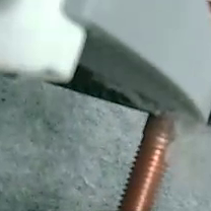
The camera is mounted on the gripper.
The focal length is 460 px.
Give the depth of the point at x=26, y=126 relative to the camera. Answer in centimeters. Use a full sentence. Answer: Seen from the camera, the point at x=26, y=126 lies at a depth of 24.7 centimeters.
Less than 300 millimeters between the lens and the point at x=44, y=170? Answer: yes
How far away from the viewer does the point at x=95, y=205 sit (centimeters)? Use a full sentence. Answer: The range from the camera to the point at x=95, y=205 is 23.3 centimeters.
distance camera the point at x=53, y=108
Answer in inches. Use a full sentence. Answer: From the lens, the point at x=53, y=108 is about 10.4 inches away.
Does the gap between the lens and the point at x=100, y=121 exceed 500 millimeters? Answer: no
